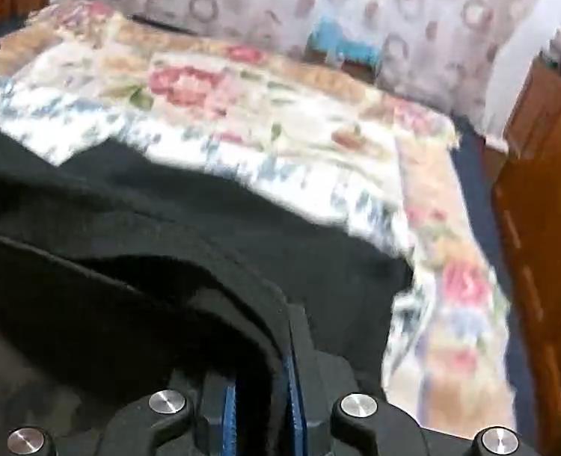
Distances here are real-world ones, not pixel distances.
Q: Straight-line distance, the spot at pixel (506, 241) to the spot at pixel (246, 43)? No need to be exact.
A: Roughly 1448 millimetres
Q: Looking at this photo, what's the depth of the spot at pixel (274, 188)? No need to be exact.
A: Roughly 377 millimetres
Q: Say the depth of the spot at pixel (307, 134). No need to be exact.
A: Roughly 1068 millimetres
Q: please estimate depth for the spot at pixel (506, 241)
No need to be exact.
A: Roughly 1712 millimetres
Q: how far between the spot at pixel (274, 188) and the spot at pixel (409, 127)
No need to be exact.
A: Roughly 1000 millimetres
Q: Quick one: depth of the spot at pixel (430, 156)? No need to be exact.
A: Roughly 1163 millimetres
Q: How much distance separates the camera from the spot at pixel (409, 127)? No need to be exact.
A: Roughly 1268 millimetres
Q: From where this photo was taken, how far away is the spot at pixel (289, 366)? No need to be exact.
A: Roughly 85 millimetres
